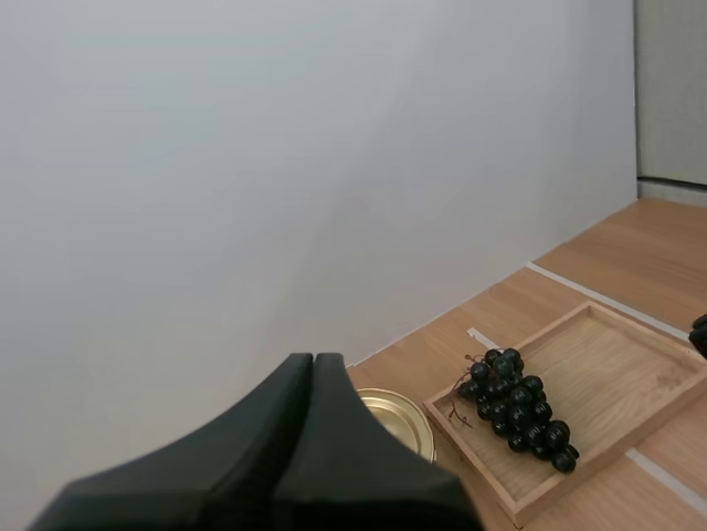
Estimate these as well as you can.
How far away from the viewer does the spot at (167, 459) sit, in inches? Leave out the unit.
2.4
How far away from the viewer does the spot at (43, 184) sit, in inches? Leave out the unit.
16.1
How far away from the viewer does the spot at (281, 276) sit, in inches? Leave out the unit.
21.4
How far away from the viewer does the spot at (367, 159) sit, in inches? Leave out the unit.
21.1
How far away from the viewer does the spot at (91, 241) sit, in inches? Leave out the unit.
17.4
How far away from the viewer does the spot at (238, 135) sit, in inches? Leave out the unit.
18.3
